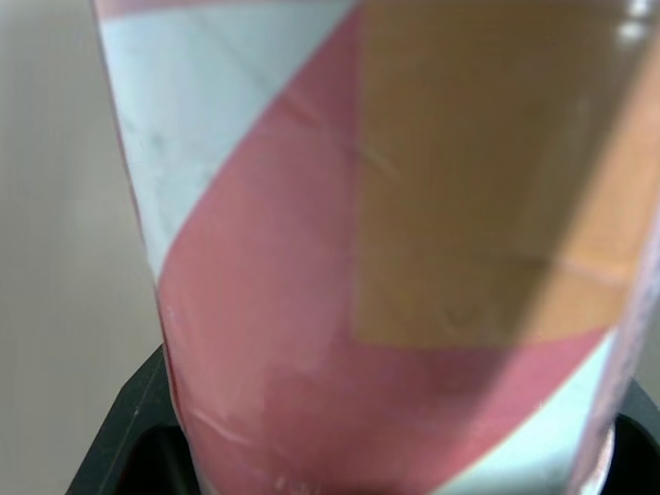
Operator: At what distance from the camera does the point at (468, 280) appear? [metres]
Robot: 0.049
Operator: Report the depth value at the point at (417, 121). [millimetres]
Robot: 46
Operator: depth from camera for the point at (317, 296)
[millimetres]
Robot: 49
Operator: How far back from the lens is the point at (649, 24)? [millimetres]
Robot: 77
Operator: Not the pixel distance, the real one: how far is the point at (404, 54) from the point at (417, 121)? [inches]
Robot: 0.3
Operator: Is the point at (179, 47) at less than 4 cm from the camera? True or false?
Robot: false
